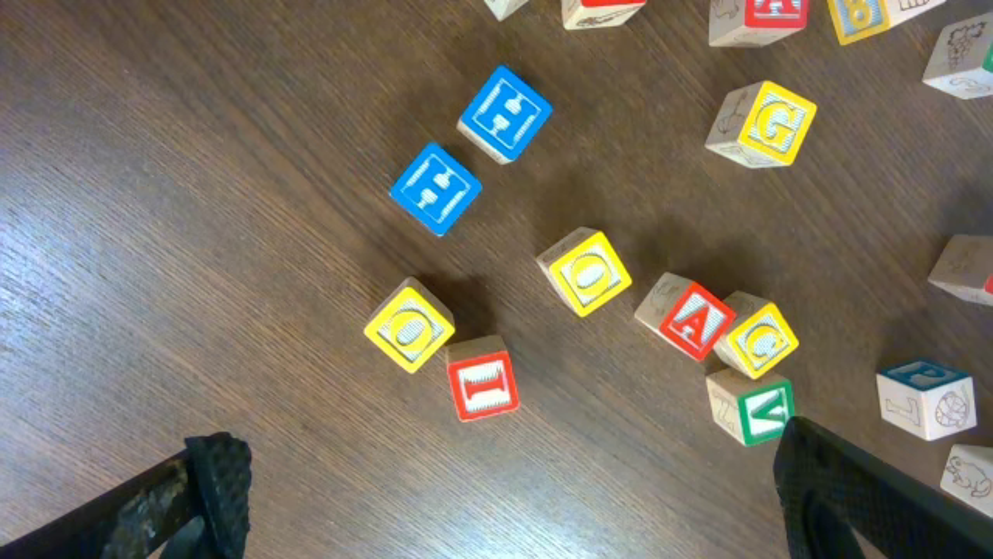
> Need the left-right offset of the block at pixel <581, 264> wrt the fingertips. Report lengths in millimetres. Digits only. Positive means left.
-39
> Where's the red-lettered cube at pixel <680, 311> relative to the claw, left or right?
right
> How much reach is still needed along the approach axis to get level with the red-lettered cube at pixel <680, 311>? Report lengths in millimetres. Digits only.
141
> Forward gap along the gripper's axis between gripper tips and the block at pixel <581, 264>? Report lengths in millimetres. Digits only.
143
